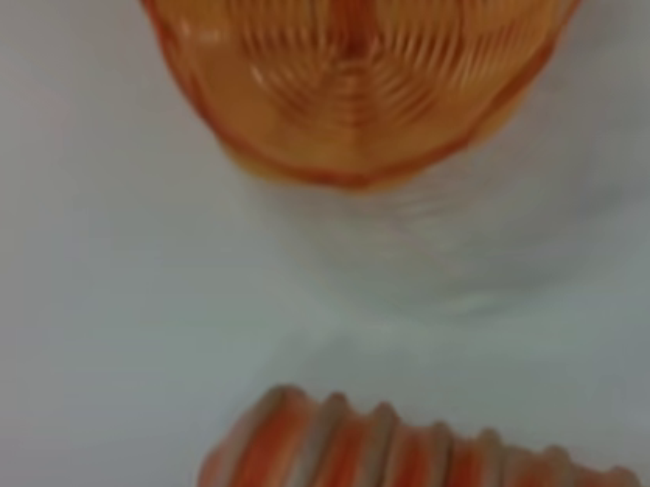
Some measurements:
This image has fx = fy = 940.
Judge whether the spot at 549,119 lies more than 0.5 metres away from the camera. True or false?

false

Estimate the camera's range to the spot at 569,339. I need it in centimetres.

roughly 27.3 centimetres

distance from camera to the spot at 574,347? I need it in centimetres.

roughly 27.2 centimetres

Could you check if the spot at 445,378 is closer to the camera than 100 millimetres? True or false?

false

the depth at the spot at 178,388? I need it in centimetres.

roughly 27.0 centimetres

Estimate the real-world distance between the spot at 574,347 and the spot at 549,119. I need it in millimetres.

roughly 74 millimetres

